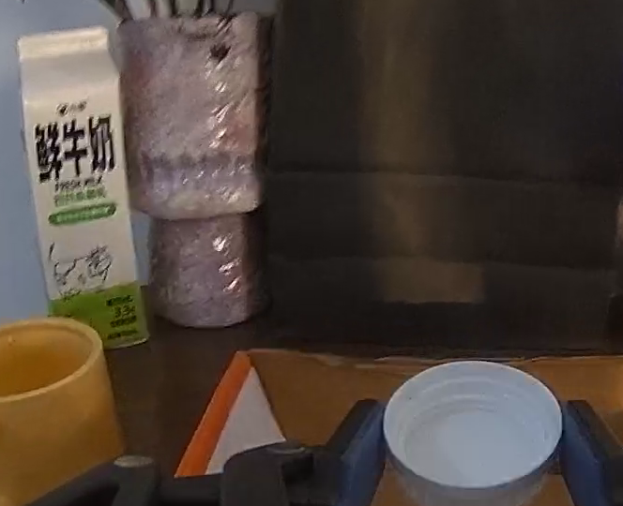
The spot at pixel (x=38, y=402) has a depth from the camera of 30.5 centimeters.
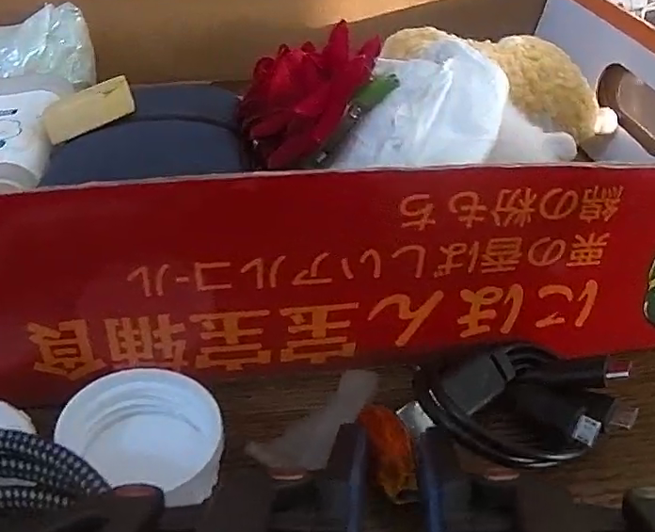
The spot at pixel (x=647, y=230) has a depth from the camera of 17.4 centimeters.
